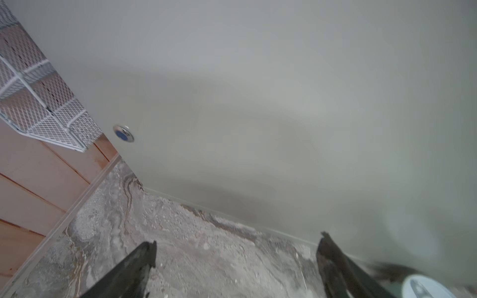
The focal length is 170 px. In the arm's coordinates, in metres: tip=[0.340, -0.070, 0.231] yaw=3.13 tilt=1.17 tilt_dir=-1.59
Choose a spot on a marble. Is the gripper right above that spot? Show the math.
Marble: at (217, 259)
Going straight down, the gripper lands at: (230, 286)
Error right in the picture ~ -0.021 m
Error up in the picture ~ 0.035 m
Picture right, in the arm's axes = (cos(yaw), sin(yaw)) = (cos(3.13), sin(3.13)) = (-1.000, 0.012)
Picture up, in the arm's axes = (-sin(yaw), cos(yaw)) = (-0.012, -1.000)
Move = error right * picture right + error up * picture up = -0.021 * (-1.000, 0.012) + 0.035 * (-0.012, -1.000) = (0.021, -0.035) m
Goal = tip + move = (0.340, -0.070) + (0.021, -0.035) = (0.361, -0.105) m
Distance to move = sqrt(0.021**2 + (-0.035)**2) = 0.041 m
Lined up (within 0.02 m)? 0.041 >= 0.02, so no
